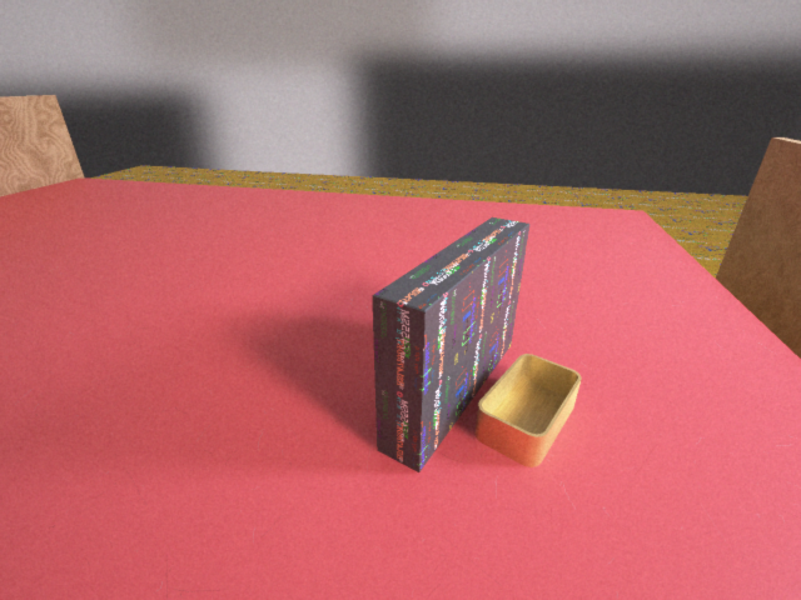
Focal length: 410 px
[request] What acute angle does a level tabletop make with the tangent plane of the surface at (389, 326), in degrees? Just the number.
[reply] 90
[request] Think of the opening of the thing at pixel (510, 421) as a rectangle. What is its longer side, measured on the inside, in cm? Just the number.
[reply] 8.6
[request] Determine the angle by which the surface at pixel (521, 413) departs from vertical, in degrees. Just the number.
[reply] 90
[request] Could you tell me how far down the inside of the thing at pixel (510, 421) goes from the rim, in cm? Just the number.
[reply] 2.7
